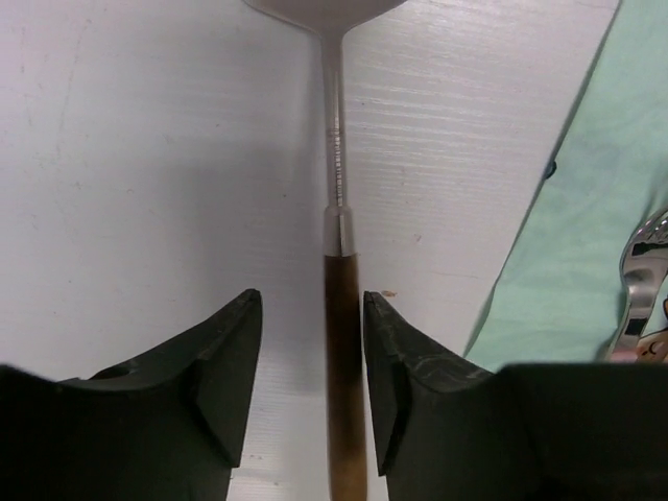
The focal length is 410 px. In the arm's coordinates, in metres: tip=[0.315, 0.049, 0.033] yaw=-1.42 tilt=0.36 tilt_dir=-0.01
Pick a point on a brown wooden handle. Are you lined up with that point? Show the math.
Brown wooden handle: pixel (347, 432)
Going straight down, the gripper lands at: (310, 265)
Offset right in the picture ≈ 0.010 m
Offset up in the picture ≈ -0.034 m
Picture right, in the arm's axes = (cos(yaw), sin(yaw)) = (cos(-1.42), sin(-1.42)) = (0.150, -0.989)
Picture up, in the arm's axes = (-sin(yaw), cos(yaw)) = (0.989, 0.150)
Move = offset right × picture right + offset up × picture up = 0.010 × (0.150, -0.989) + (-0.034) × (0.989, 0.150) = (-0.032, -0.015) m
Goal = tip + move = (0.315, 0.049) + (-0.032, -0.015) = (0.283, 0.034) m
Length of the move = √((-0.032)² + (-0.015)²) = 0.035 m
Lined up (within 0.02 m)? 0.035 ≥ 0.02, so no
